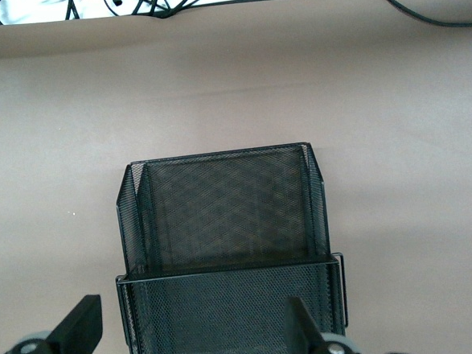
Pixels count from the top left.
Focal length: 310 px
(1) Is the gripper going to be short of the basket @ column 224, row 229 even after moving 20 centimetres in the direction it points? Return JSON.
Solution: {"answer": true}
(2) Determine whether the gripper is lined up with the basket to a tolerance of 3 centimetres. Return JSON.
Solution: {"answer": false}
